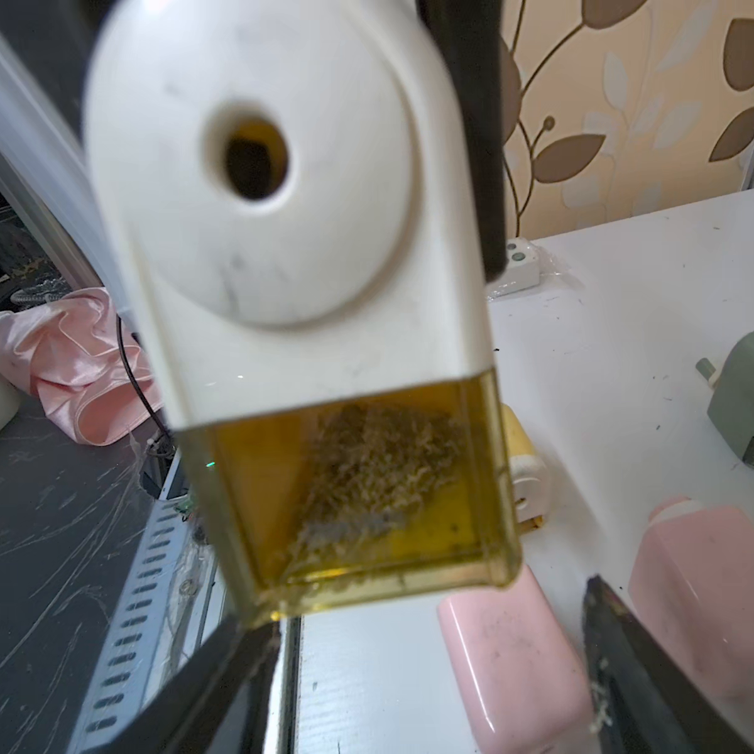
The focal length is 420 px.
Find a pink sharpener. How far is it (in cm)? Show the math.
Location: (518, 666)
Edges: (457, 684), (571, 647)
Span in pixels = sqrt((571 - 457)**2 + (684 - 647)**2) = 120 px
True span ~ 5.1 cm
Depth = focal length * true span / span in pixels = 420 * 5.1 / 120 = 17.9 cm
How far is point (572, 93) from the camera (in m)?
0.565
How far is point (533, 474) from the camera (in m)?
0.248
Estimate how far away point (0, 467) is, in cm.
42.9
